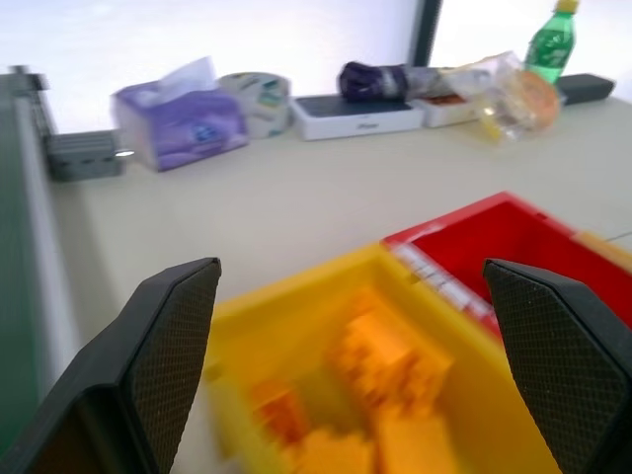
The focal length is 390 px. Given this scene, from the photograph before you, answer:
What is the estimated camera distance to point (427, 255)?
0.797 ft

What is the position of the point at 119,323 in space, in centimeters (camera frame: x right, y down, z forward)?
(-3.4, 1.5, 6.7)

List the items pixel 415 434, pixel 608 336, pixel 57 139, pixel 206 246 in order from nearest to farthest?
pixel 608 336 < pixel 415 434 < pixel 206 246 < pixel 57 139

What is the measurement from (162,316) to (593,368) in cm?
7.3

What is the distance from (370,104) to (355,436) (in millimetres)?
467

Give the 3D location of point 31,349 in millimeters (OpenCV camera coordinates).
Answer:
(-118, 46, 161)

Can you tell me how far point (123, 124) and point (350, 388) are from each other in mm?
380

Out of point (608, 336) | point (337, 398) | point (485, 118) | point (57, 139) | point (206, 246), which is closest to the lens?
point (608, 336)

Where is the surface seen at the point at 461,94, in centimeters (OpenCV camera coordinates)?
(20.1, -19.8, 53.1)

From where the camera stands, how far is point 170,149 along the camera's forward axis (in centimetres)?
41.6

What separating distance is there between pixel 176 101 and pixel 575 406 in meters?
0.445

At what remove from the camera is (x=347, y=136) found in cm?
52.1

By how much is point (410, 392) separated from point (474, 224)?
12.2 centimetres

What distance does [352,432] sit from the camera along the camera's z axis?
20.3cm

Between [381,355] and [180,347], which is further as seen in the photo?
[381,355]

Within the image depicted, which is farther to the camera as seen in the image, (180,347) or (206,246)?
(206,246)

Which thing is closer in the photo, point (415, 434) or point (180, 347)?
point (180, 347)

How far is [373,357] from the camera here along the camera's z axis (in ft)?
0.618

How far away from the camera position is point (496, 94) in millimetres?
553

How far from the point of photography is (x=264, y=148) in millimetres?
481

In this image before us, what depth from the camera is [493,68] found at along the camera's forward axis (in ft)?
1.932

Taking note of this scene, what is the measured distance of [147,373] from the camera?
6.2 cm

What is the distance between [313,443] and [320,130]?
40.0 cm
